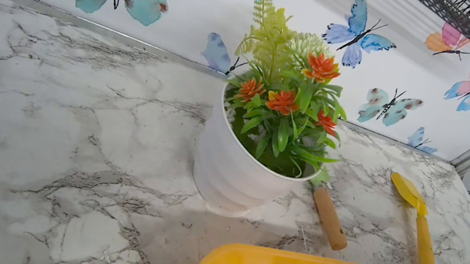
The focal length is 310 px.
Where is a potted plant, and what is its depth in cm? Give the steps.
Pixel: (268, 135)
Edge pixels: (223, 89), (336, 133)
Size in the image = √((336 - 223)² + (133 - 89)²) = 121 px
Actual size ≈ 12.0 cm
Distance from the camera = focal length · actual size / size in the image = 310 · 12.0 / 121 = 30.7 cm
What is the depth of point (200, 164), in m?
0.342
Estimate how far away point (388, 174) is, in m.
0.621
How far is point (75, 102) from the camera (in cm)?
34.1
